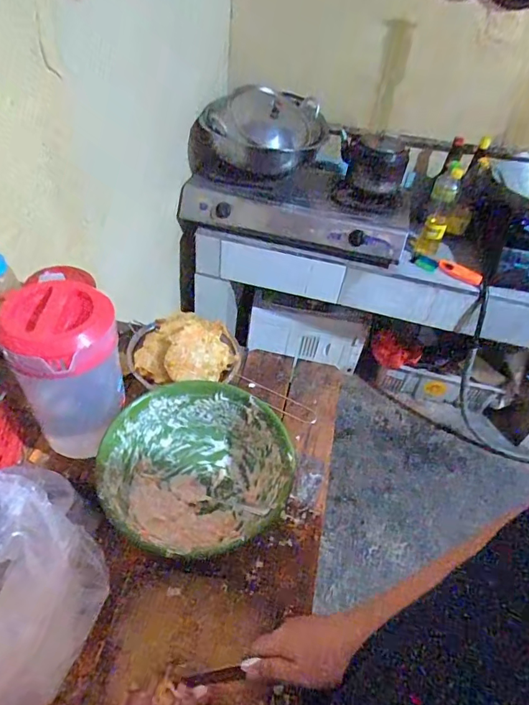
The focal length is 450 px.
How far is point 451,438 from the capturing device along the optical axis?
1722mm

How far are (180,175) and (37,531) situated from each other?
1.241m

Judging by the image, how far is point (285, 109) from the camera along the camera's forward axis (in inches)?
57.06

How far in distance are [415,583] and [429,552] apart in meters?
0.115

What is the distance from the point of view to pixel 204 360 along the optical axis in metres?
0.666

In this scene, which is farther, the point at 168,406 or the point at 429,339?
the point at 429,339

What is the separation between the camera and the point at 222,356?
2.231 feet

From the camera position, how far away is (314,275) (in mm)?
1444

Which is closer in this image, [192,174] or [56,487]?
[56,487]

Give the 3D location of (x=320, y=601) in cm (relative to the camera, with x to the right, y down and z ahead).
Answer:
(15.3, 68.3, 119.1)

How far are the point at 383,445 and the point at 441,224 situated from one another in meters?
0.792

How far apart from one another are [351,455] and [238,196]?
94.8cm

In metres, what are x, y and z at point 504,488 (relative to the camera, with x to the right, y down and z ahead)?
(0.882, 0.501, 1.643)

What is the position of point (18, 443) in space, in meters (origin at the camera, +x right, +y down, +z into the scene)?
(-0.350, 0.129, 0.617)

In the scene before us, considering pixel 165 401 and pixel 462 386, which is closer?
pixel 165 401

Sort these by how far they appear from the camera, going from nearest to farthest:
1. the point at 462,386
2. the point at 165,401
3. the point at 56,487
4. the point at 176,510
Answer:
the point at 56,487
the point at 176,510
the point at 165,401
the point at 462,386

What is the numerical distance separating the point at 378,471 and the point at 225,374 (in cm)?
103.9

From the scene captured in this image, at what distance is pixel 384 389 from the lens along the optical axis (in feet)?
6.101

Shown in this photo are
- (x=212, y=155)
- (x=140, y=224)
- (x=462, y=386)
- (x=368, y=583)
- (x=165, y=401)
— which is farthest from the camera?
(x=462, y=386)

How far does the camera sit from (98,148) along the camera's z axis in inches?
54.67

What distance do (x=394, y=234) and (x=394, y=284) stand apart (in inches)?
5.98

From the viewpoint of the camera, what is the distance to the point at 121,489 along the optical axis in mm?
560

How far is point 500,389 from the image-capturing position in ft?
5.681
